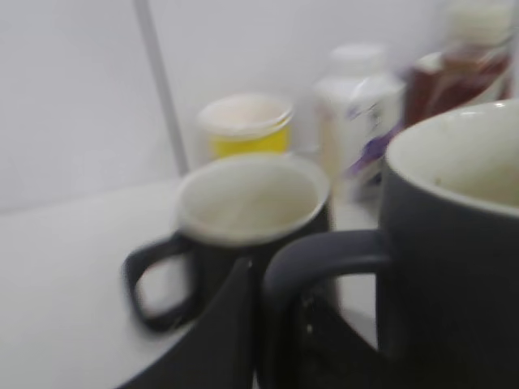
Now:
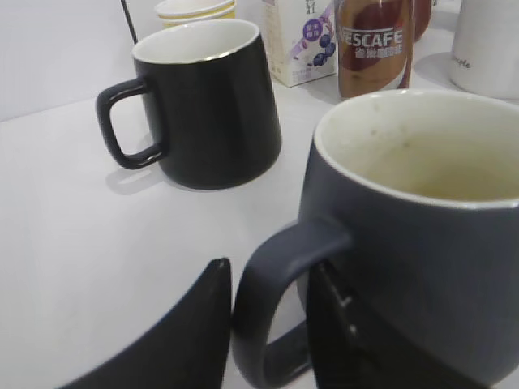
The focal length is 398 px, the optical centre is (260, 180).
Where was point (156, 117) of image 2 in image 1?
[192, 282]
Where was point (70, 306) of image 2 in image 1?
out of view
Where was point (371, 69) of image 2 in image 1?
hidden
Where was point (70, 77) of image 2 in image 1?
[105, 169]
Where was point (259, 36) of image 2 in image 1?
[326, 200]
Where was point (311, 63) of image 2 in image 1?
[373, 179]
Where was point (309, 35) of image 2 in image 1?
[371, 153]
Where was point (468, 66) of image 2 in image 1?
out of view
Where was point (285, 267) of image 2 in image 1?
moved
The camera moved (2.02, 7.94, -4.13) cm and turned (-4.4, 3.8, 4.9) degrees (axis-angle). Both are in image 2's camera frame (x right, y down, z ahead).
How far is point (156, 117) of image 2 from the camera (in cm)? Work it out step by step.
In image 1: (192, 282)
Lens distortion: small
Without the rotation = (192, 282) rotated by (4.4, -3.8, -4.9) degrees = (174, 258)
Shift in y = 258 − 117 = 141 px
Pixels from centre = 258 − 180 = 78 px
Depth = (focal length × move down − pixels from centre × move ahead) / shift = (398 × 7.94 − 78 × (-4.13)) / 141 = (3160.12 − (-322.14)) / 141 = 3482.26 / 141 = 24.7 cm
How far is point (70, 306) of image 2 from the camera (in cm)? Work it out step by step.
In image 1: out of view, so can't triangulate
Estimated depth ≈ 19.9 cm
